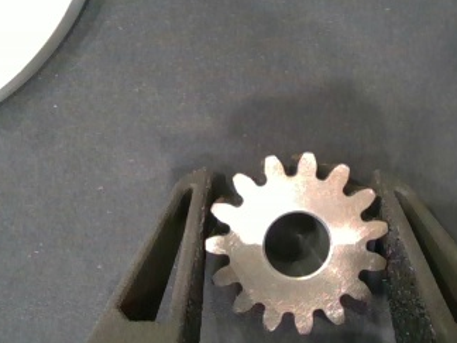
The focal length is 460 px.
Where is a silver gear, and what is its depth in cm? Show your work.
Pixel: (296, 194)
Edges: (293, 316), (300, 159)
Size in the image = √((300 - 293)² + (316 - 159)²) = 157 px
Real size ≈ 3.9 cm
Distance = focal length × real size / size in the image = 460 × 3.9 / 157 = 11.4 cm
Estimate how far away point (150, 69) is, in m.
0.13
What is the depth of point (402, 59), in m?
0.13
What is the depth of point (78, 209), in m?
0.13
